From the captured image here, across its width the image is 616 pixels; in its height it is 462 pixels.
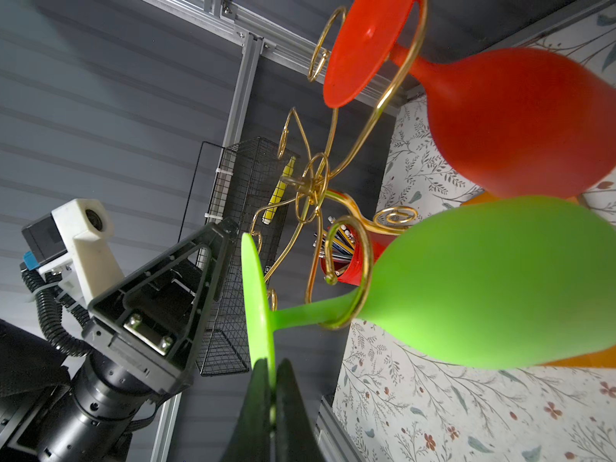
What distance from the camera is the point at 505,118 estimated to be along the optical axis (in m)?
0.163

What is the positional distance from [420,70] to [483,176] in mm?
83

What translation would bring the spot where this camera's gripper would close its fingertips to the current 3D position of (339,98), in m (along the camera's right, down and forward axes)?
(0.031, -0.118, 0.054)

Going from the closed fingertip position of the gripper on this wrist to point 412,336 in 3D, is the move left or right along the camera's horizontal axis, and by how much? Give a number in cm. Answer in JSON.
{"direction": "right", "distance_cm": 5.9}

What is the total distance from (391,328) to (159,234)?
1.656 feet

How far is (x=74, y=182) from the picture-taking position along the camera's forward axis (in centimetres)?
42.4

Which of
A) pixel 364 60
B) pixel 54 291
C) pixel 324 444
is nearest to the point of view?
pixel 364 60

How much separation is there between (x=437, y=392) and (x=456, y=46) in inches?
22.21

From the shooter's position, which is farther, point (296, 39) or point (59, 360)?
point (296, 39)

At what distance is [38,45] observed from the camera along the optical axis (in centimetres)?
38.6

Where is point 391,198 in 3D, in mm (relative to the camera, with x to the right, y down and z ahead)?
(183, -69, 614)

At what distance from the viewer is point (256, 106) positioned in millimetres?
555

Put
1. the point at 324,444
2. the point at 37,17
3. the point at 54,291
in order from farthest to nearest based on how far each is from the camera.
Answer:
the point at 324,444 > the point at 37,17 > the point at 54,291

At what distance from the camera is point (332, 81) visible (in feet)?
0.532

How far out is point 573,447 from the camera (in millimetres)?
307

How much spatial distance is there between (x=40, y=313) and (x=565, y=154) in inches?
13.57

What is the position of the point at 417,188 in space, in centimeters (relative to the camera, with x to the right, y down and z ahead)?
(21.5, -8.1, 55.3)

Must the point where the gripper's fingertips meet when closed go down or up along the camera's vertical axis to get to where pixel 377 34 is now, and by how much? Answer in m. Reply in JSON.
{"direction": "up", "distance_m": 0.140}

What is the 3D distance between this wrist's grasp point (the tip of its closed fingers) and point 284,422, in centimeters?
3.1

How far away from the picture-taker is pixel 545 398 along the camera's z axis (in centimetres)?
33.2

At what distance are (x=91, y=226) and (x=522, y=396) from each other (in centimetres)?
48.4

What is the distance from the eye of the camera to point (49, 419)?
169mm

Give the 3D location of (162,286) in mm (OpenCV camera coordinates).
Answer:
(-97, 34, 160)

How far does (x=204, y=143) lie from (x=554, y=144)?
51.4cm

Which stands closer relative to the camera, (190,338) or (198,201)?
(190,338)

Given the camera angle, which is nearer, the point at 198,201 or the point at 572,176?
the point at 572,176

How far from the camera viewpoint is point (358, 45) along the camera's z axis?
14.8 centimetres
